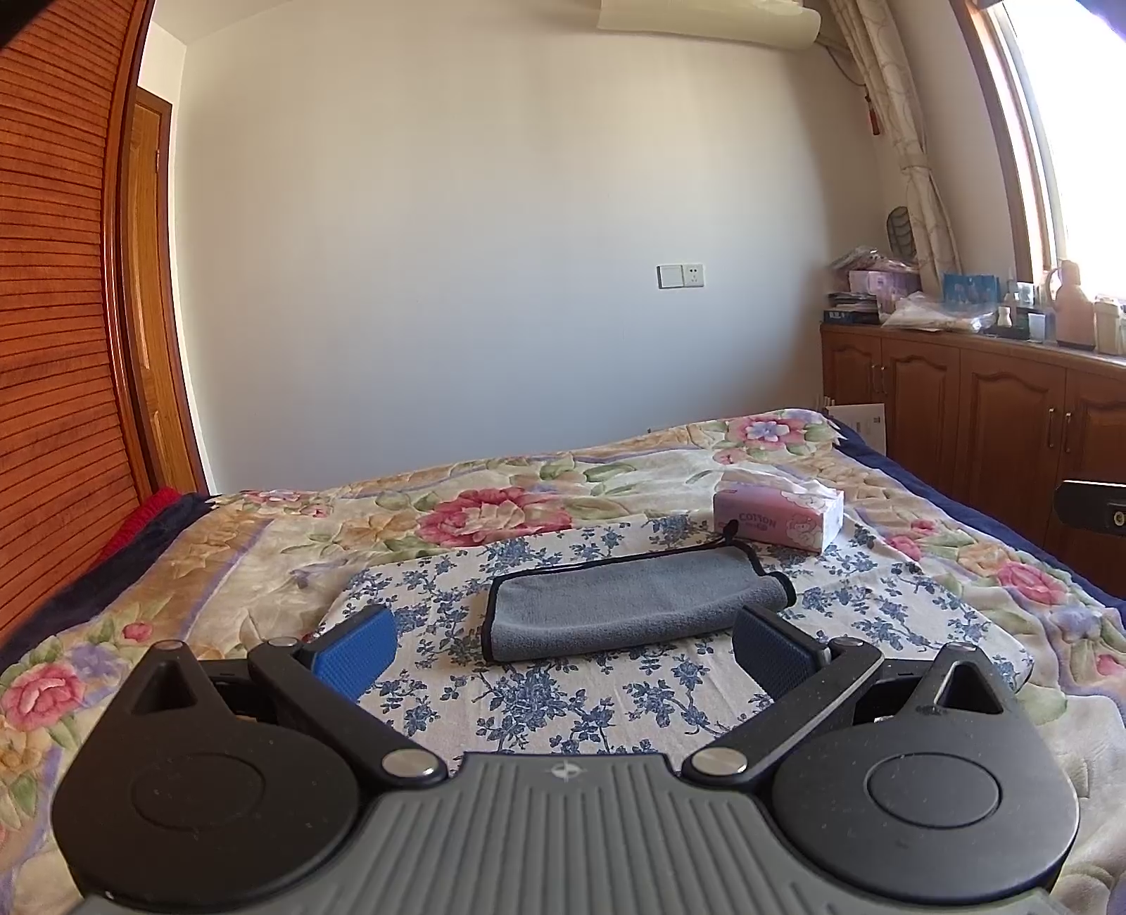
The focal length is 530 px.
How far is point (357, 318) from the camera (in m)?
1.733
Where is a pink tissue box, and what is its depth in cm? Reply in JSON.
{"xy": [807, 519], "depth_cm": 58.9}
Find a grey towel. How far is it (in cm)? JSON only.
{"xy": [670, 595], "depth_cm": 53.4}
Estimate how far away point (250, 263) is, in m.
1.601
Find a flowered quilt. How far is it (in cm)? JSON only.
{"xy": [264, 566], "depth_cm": 74.4}
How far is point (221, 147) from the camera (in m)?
1.418
